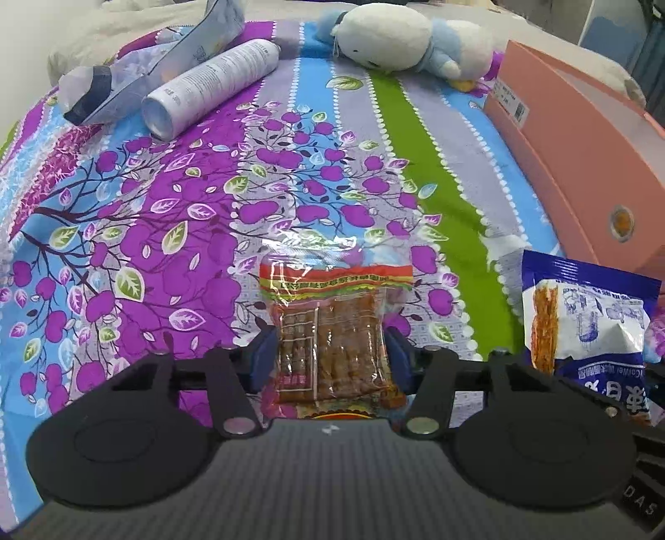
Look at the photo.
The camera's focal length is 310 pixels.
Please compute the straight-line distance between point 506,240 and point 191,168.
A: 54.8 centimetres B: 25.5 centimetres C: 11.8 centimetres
B
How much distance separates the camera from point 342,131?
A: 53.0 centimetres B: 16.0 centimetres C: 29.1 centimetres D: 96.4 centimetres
C
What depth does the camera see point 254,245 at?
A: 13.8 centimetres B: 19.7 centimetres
B
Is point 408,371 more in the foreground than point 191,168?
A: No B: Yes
B
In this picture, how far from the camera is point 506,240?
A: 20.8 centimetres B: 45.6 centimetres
A
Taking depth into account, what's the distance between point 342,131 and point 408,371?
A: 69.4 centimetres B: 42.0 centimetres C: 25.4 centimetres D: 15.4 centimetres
C
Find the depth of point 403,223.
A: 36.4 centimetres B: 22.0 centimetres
B
